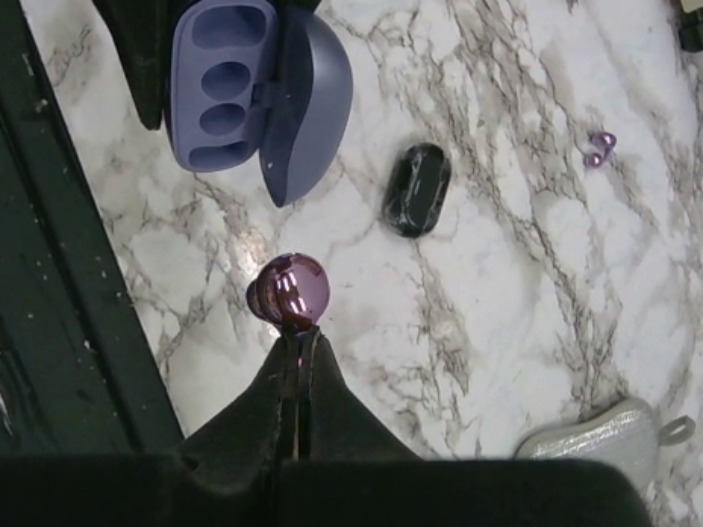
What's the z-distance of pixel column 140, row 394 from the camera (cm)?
37.9

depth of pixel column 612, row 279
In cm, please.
51.0

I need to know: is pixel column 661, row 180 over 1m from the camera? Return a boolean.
false

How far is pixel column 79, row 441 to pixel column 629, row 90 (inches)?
19.3

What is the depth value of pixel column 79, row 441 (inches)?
14.4

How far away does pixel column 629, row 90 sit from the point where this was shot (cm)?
49.3

